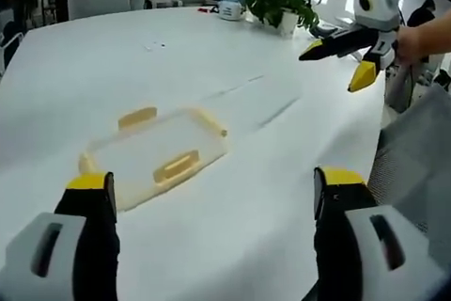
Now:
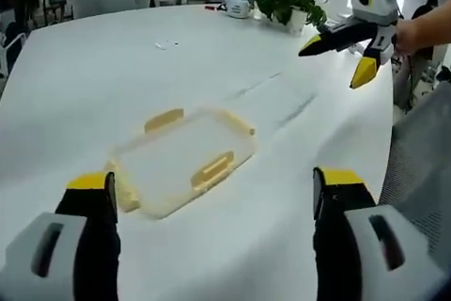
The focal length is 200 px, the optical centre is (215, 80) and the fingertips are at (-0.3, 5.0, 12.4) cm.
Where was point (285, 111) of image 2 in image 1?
[265, 113]
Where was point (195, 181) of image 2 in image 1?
[158, 177]
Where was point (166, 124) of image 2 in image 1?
[140, 122]
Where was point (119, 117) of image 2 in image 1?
[99, 114]
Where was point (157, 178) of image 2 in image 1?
[126, 172]
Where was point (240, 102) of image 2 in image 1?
[216, 103]
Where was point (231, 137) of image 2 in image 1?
[204, 137]
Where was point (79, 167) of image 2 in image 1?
[64, 159]
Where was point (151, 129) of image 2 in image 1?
[125, 126]
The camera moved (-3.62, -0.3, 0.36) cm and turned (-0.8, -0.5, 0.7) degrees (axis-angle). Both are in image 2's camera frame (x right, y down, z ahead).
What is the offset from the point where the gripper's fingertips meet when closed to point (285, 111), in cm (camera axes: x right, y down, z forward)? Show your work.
Same point in image 1: (265, 113)
Lens distortion: too large to triangulate
Estimated depth ~ 34.0 cm
Right of the camera ~ 12.5 cm
Down from the camera ~ 5.5 cm
Offset = (right, down, depth) - fingertips = (12.5, 5.5, 34.0) - (-0.3, 5.0, 12.4) = (12.8, 0.5, 21.6) cm
Is that point where the fingertips would close? no
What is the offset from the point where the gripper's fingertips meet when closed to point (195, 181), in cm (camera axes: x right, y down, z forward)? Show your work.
Same point in image 1: (158, 177)
Lens distortion: too large to triangulate
Estimated depth ~ 18.2 cm
Right of the camera ~ -2.0 cm
Down from the camera ~ 10.1 cm
Offset = (right, down, depth) - fingertips = (-2.0, 10.1, 18.2) - (-0.3, 5.0, 12.4) = (-1.7, 5.1, 5.8) cm
Is that point where the fingertips would close? no
